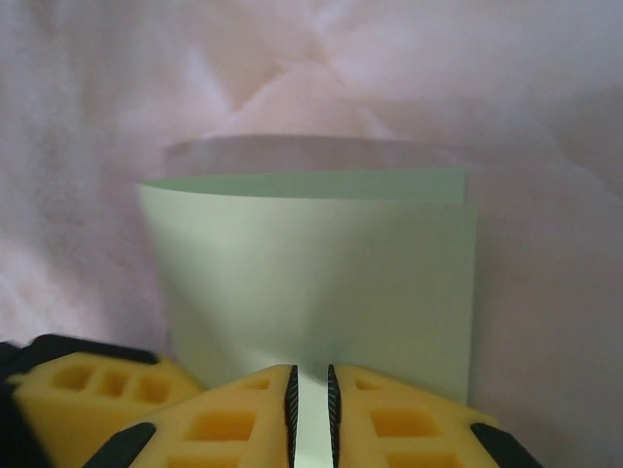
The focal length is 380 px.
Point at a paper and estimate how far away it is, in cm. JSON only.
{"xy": [336, 277], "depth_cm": 9.1}
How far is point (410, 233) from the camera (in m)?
0.08
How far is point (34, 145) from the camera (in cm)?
18.8
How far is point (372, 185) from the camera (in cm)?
8.3
